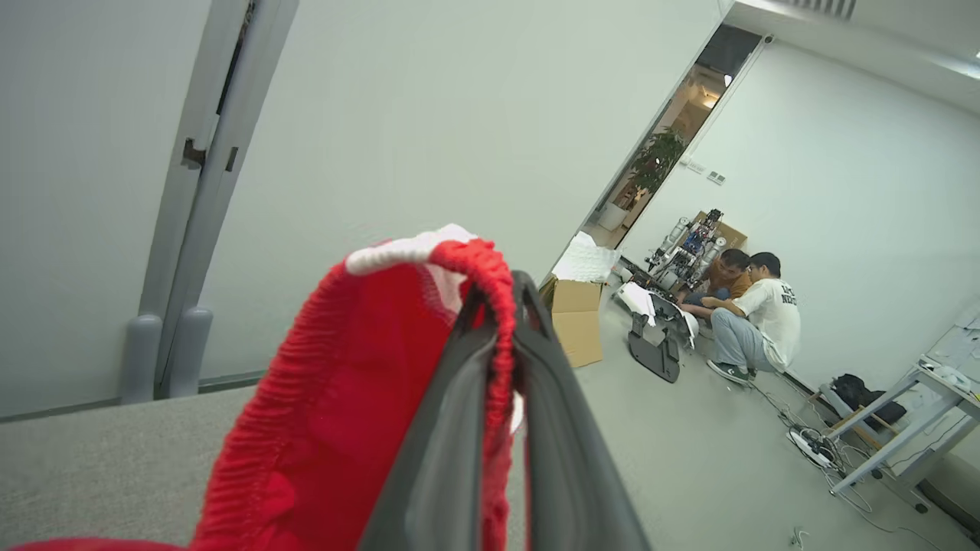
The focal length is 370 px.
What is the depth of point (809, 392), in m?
2.595
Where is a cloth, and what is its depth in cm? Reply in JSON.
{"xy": [767, 303], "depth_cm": 206.4}
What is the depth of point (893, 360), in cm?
236.4
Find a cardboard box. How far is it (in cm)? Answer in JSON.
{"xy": [570, 297], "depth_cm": 137.9}
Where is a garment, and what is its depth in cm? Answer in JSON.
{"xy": [739, 343], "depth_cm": 204.5}
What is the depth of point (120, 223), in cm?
39.9
